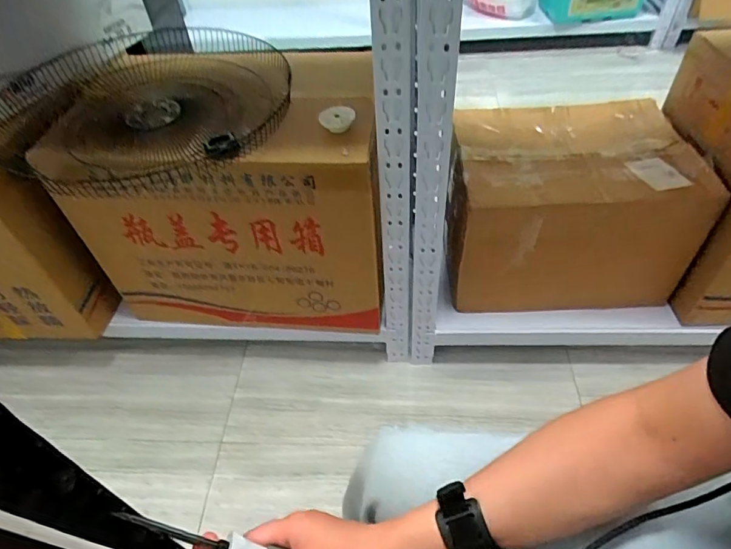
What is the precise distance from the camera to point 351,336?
1.106 meters

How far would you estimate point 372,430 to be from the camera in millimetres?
1051

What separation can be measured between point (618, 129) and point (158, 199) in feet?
3.071

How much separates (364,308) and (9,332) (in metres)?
0.865

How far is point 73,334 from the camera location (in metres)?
1.120

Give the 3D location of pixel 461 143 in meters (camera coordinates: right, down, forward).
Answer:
(0.210, -0.287, 1.035)

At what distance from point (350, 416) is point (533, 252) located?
0.538 metres

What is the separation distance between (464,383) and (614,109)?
698mm

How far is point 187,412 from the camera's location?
45.03 inches

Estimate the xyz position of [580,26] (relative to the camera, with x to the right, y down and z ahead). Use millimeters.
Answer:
(908, -1049, 2002)

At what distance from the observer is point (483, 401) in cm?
109.5

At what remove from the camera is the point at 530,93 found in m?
2.112

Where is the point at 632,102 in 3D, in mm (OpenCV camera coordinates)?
(576, -369, 1020)

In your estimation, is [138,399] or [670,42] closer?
[138,399]

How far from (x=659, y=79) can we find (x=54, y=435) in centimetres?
254.9

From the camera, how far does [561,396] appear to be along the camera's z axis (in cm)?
109.0

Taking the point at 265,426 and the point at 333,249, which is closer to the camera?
the point at 333,249

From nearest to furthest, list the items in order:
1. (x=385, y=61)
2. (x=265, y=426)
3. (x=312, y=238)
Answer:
(x=385, y=61) < (x=312, y=238) < (x=265, y=426)

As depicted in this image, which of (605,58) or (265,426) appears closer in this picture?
(265,426)

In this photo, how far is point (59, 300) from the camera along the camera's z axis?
1.040m

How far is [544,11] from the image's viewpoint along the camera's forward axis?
75.16 inches

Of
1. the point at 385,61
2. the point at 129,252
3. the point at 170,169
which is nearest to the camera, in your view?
the point at 385,61

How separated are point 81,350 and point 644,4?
240.6cm
